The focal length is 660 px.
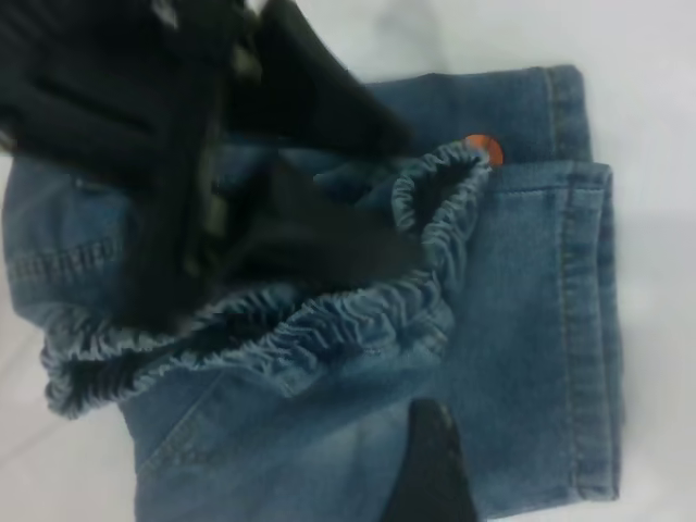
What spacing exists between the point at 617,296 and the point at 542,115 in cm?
9.8

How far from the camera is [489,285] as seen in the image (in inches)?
12.73

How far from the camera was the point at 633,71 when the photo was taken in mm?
334

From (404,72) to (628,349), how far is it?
0.19 meters

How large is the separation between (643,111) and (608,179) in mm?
42

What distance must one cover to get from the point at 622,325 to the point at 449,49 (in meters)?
0.17

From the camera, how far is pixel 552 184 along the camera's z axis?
323mm

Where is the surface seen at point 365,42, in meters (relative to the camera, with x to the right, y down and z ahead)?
(0.013, -0.125, 0.371)

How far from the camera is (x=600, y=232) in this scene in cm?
33.1

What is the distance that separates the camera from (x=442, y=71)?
358 mm

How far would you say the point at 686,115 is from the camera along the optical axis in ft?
1.07

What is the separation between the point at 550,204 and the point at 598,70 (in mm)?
77

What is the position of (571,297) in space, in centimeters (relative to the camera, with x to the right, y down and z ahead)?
(11.0, 1.5, 31.9)

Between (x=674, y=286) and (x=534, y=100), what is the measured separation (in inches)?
4.52

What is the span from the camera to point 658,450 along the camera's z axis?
330 millimetres

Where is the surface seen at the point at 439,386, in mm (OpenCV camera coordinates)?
(47, 58, 321)

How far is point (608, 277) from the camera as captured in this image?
326 mm

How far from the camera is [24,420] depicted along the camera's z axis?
428 millimetres
